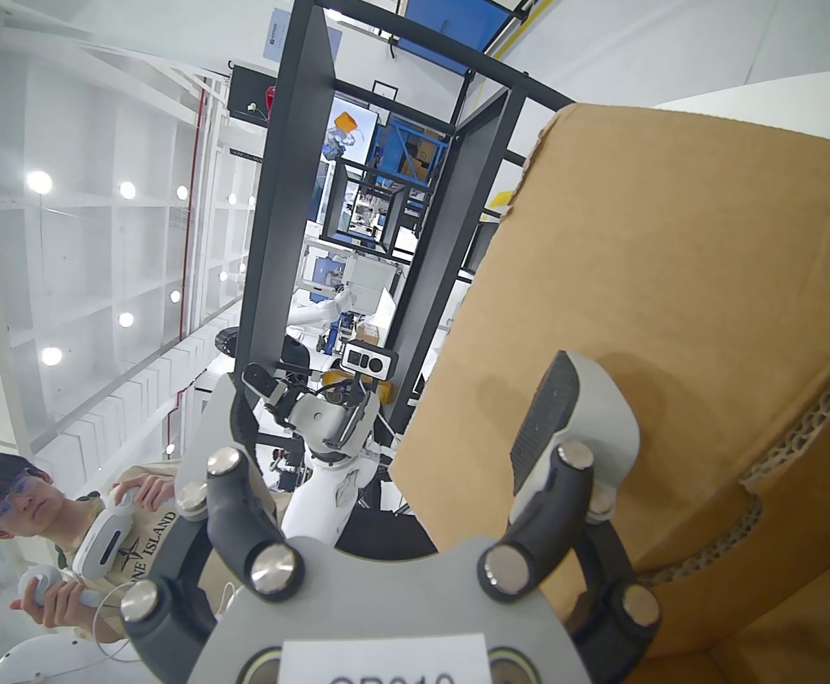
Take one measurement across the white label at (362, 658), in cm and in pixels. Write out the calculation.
True size ≈ 3.1 cm
Edges: (281, 658), (487, 658)
Size in the image = 487 - 281 = 206 px
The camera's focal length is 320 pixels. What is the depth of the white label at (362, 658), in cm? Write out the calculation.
Depth = focal length × true size / size in the image = 320 × 3.1 / 206 = 4.8 cm
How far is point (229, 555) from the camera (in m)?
0.063
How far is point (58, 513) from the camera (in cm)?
72.5
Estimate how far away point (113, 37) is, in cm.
252.8
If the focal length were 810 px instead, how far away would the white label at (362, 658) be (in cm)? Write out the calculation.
Depth = focal length × true size / size in the image = 810 × 3.1 / 206 = 12.2 cm
